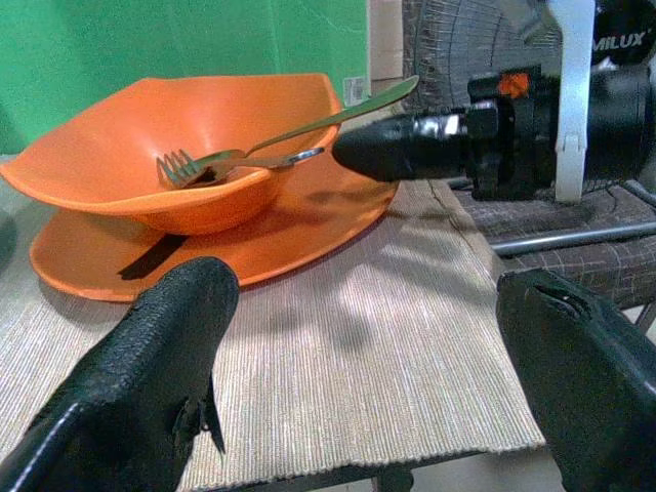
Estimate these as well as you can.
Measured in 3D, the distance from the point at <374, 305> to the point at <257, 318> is 0.055 meters.
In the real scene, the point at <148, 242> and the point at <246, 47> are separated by 0.215 meters, point to point.
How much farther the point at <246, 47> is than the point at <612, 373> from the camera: 0.297 meters.
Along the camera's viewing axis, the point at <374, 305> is 0.192 meters out.
